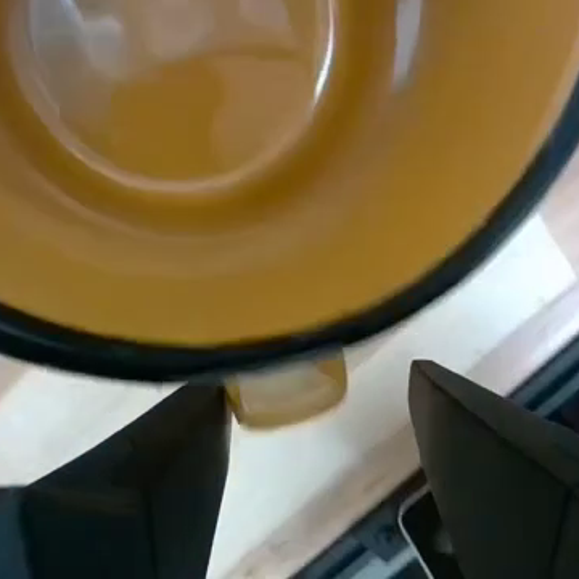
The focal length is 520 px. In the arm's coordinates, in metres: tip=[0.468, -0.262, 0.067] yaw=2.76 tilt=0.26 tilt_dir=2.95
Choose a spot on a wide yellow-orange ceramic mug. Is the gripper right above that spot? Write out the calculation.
Wide yellow-orange ceramic mug: pixel (163, 190)
Going straight down, the gripper lands at: (253, 299)
Offset right in the image ≈ -0.027 m
Offset up in the image ≈ 0.037 m
Image right, in the arm's axes = (cos(yaw), sin(yaw)) = (cos(2.76), sin(2.76)) = (-0.928, 0.372)
Image up, in the arm's axes = (-sin(yaw), cos(yaw)) = (-0.372, -0.928)
Move = offset right · image right + offset up · image up = -0.027 · (-0.928, 0.372) + 0.037 · (-0.372, -0.928) = (0.011, -0.044) m
New position = tip + move = (0.468, -0.262) + (0.011, -0.044) = (0.479, -0.306) m
Length of the move = √(0.011² + (-0.044)²) = 0.045 m
Lined up (within 0.02 m)? 0.045 ≥ 0.02, so no
